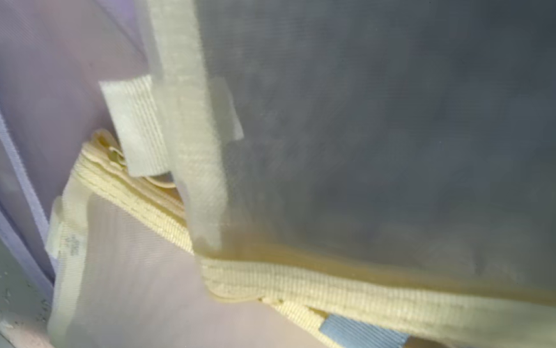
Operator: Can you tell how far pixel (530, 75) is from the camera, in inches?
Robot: around 3.6 in
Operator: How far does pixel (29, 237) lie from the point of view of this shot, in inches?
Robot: around 8.6 in
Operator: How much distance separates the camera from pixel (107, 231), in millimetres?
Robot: around 170 mm
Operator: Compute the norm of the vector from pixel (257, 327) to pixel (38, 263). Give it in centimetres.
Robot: around 13.6 cm
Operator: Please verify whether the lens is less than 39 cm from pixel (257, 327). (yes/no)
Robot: yes
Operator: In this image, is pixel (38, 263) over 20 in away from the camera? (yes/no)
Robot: no
